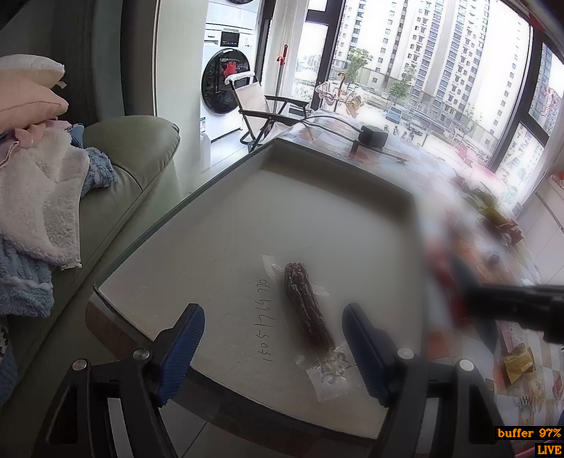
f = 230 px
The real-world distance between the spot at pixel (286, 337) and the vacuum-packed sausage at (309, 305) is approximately 2.7 cm.
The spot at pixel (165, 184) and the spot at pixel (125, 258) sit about 51.7 cm from each other.
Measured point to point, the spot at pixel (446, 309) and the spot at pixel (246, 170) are 27.4 cm apart.
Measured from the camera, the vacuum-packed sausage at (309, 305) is 15.2 cm away.
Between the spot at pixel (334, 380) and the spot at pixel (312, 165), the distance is 26.7 cm.
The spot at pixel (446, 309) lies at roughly 19.3 cm from the camera.
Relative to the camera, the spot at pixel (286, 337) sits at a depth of 14.5 cm.
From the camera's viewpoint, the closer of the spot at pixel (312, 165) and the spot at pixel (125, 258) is the spot at pixel (125, 258).
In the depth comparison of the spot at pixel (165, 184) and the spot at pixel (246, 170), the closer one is the spot at pixel (246, 170).
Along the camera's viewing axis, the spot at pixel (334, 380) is 12.7 cm out.
